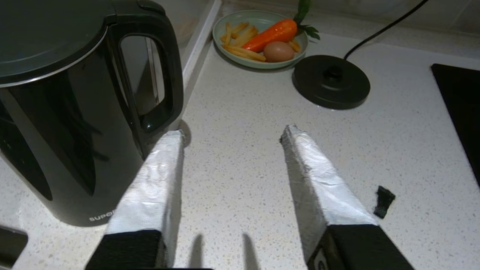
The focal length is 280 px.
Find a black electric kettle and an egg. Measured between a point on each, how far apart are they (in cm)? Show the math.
Black electric kettle: pixel (33, 77), depth: about 18.2 cm
Egg: pixel (278, 52), depth: about 52.3 cm
Gap in the image plane: about 28.8 cm
Depth gap = 52.3 - 18.2 = 34.1 cm
Total distance = sqrt(gap in the image plane^2 + depth gap^2) = sqrt(28.8^2 + 34.1^2) = 44.6 cm
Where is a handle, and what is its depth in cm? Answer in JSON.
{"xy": [141, 20], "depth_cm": 22.9}
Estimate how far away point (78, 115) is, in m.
0.23
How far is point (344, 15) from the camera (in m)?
0.60
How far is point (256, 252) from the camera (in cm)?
33.8
